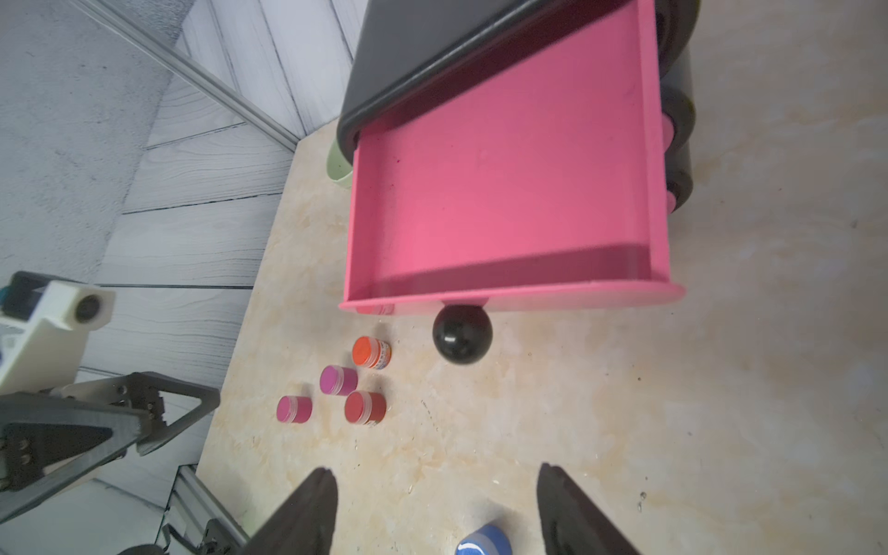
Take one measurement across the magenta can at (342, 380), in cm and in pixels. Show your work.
Real span ≈ 4.5 cm
Edges: (319, 378), (357, 382)
Apparent span = √((357 - 319)² + (382 - 378)²) = 38 px
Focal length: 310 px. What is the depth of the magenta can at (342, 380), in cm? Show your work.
Distance from the camera = focal length × real span / apparent span = 310 × 4.5 / 38 = 36.7 cm
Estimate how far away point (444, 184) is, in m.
0.189
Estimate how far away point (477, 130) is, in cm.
18.0
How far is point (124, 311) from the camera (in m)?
0.559
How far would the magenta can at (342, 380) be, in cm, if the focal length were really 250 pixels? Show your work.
Distance from the camera = focal length × real span / apparent span = 250 × 4.5 / 38 = 29.6 cm
